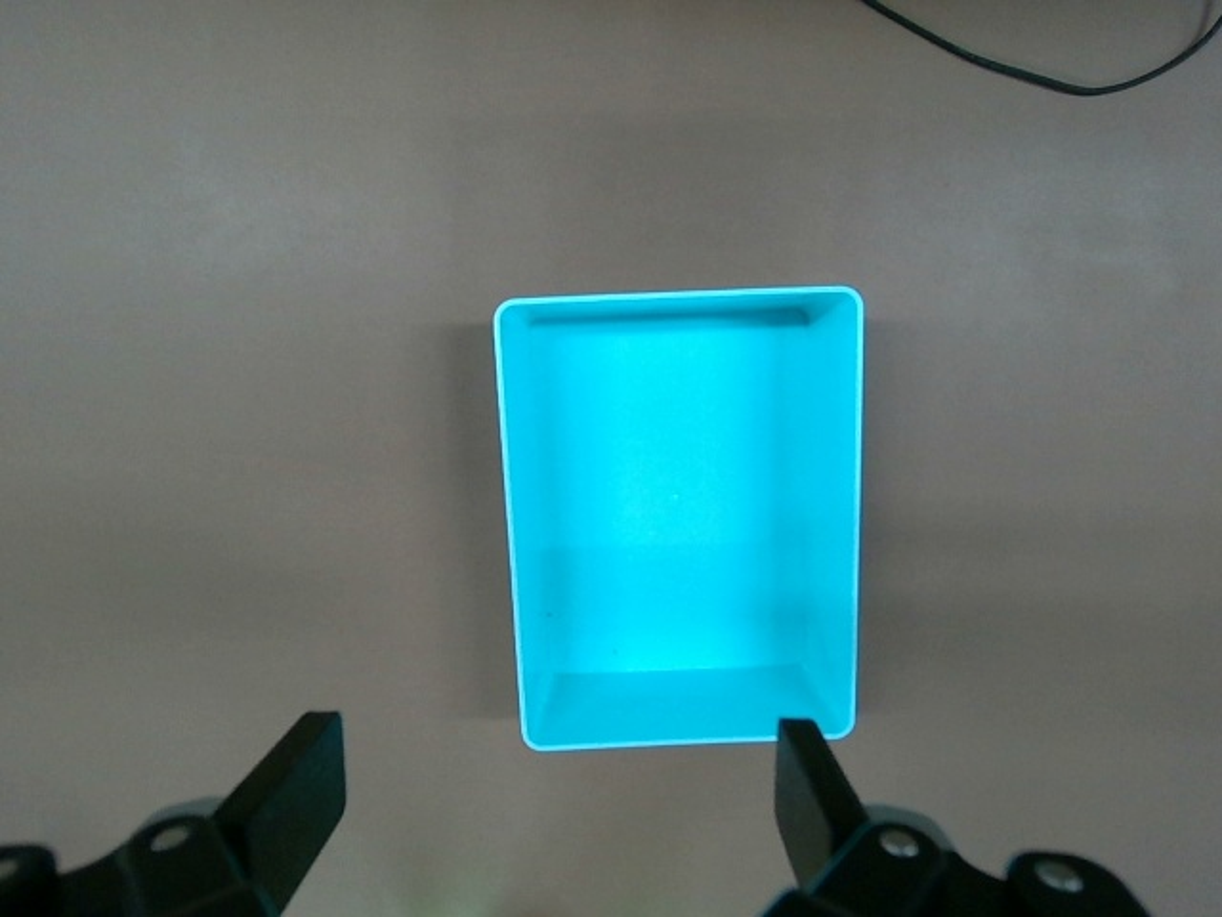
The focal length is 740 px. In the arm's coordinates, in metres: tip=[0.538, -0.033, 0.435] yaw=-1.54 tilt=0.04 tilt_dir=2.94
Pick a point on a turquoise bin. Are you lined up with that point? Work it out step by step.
Turquoise bin: at (680, 428)
Where the gripper would land: (601, 452)
Error right in the image ≈ 0.064 m
Error up in the image ≈ 0.019 m
Image right, in the arm's axes = (cos(yaw), sin(yaw)) = (cos(-1.54), sin(-1.54)) = (0.031, -1.000)
Image up, in the arm's axes = (-sin(yaw), cos(yaw)) = (1.000, 0.031)
Move = error right × image right + error up × image up = 0.064 × (0.031, -1.000) + 0.019 × (1.000, 0.031) = (0.021, -0.063) m
Goal = tip + move = (0.538, -0.033) + (0.021, -0.063) = (0.559, -0.096) m
Distance to move = √(0.021² + (-0.063)²) = 0.066 m
Lined up (within 0.02 m)? 0.066 ≥ 0.02, so no
